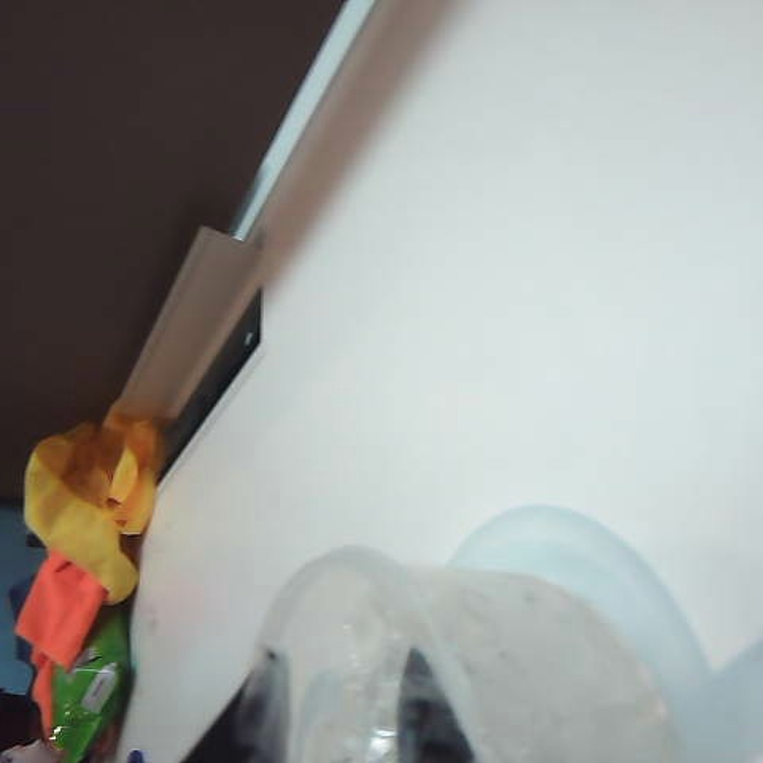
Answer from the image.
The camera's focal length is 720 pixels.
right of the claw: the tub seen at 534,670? yes
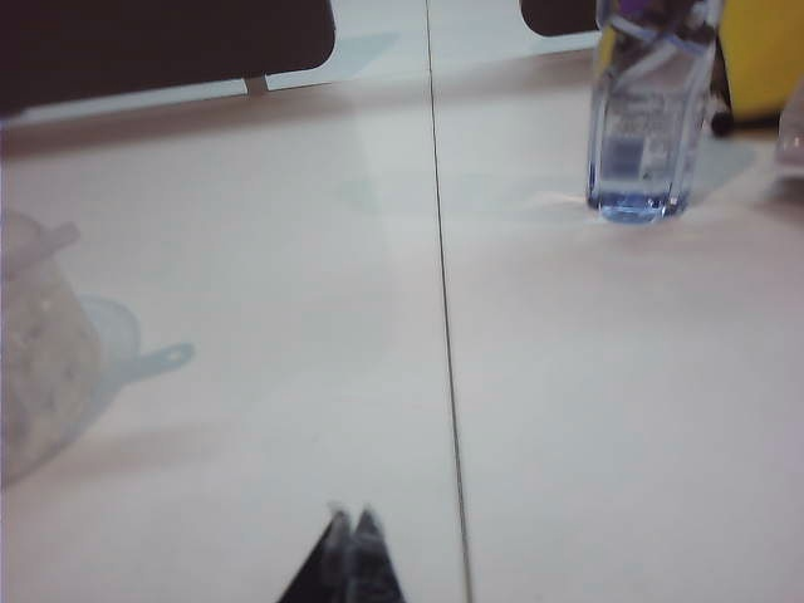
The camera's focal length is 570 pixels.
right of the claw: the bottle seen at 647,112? yes
